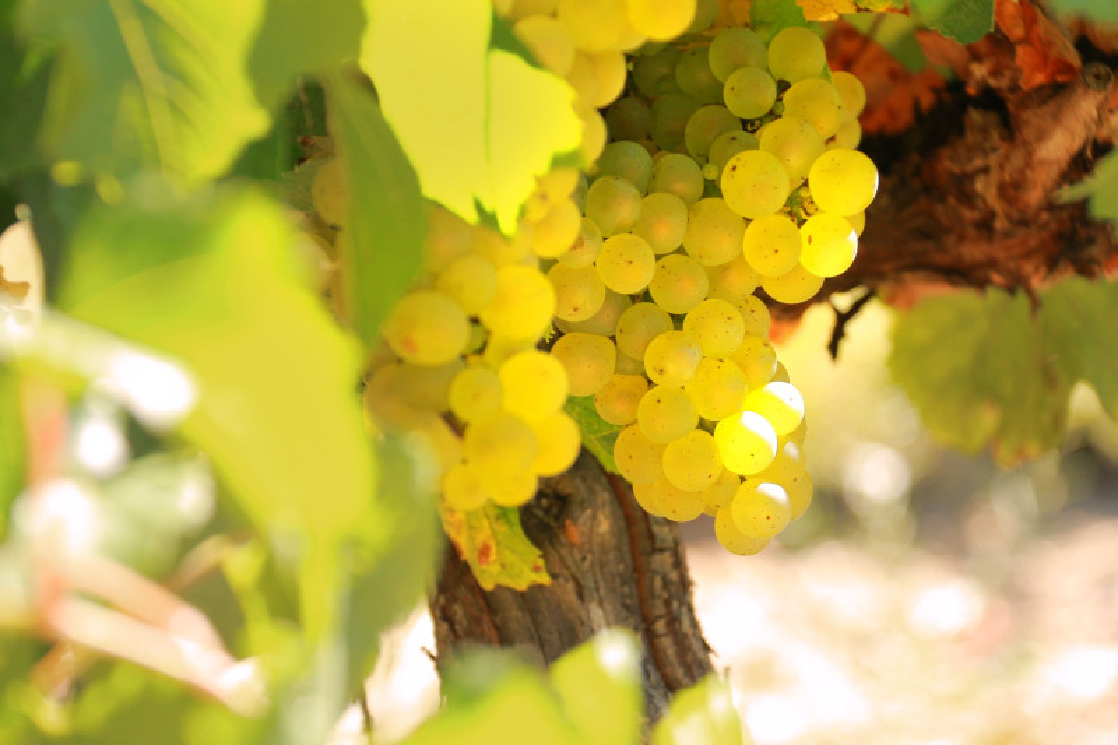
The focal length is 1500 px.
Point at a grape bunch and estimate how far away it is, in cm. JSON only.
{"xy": [702, 262], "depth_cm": 39.2}
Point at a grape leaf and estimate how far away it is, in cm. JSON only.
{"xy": [375, 210], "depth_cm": 29.2}
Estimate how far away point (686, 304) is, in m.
0.381
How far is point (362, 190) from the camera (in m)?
0.294
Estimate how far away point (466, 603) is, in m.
0.495
